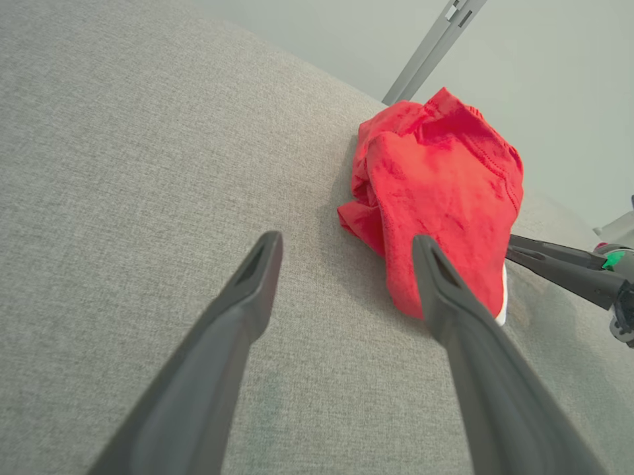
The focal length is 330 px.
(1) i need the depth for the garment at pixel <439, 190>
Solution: 18.7 centimetres
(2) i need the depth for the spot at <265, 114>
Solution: 26.1 centimetres
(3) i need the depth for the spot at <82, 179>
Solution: 16.4 centimetres
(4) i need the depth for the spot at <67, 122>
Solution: 17.7 centimetres
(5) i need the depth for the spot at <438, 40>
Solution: 63.0 centimetres
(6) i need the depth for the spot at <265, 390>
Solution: 15.5 centimetres
